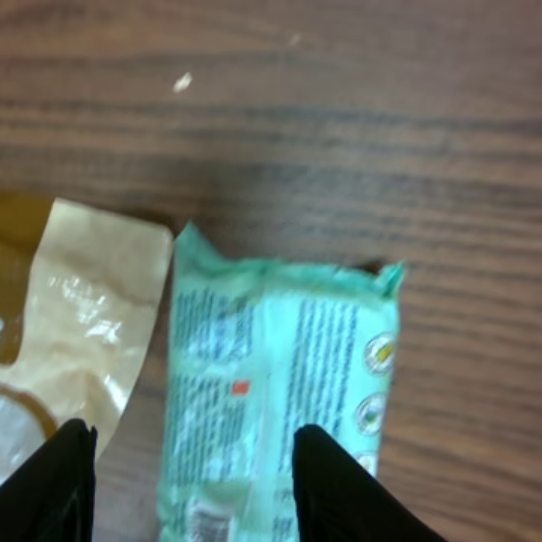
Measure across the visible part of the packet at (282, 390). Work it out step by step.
True size: about 7.0 cm
Edge pixels: (169, 383), (385, 398)
Size in the image = sqrt((385 - 169)^2 + (398 - 383)^2) = 217 px
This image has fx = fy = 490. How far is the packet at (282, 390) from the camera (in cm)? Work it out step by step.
Depth = focal length * true size / size in the image = 490 * 7.0 / 217 = 15.8 cm
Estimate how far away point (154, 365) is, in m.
0.184
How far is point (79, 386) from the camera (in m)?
0.175
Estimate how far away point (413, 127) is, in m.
0.174
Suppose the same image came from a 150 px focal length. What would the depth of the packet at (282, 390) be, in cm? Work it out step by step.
Depth = focal length * true size / size in the image = 150 * 7.0 / 217 = 4.8 cm
